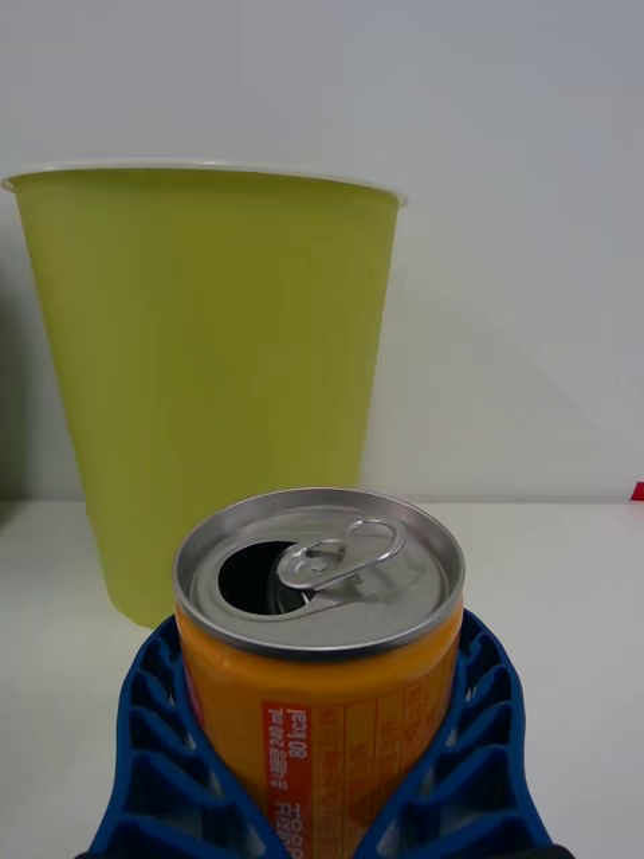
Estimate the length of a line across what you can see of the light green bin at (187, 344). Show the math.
True size ≈ 16.5 cm
Edges: (65, 405), (380, 325)
Apparent size = √((380 - 65)² + (405 - 325)²) = 325 px
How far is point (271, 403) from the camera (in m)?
0.239
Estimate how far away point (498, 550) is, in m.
0.384
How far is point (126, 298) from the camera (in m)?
0.214
